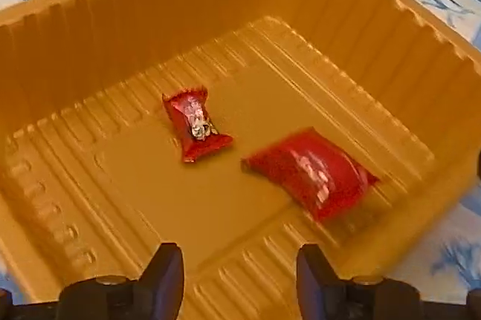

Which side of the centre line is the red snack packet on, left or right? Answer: Right
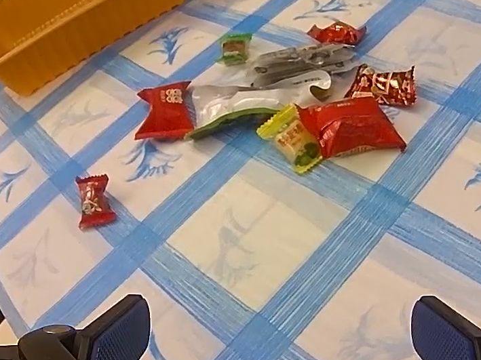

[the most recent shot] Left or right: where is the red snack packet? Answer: Left
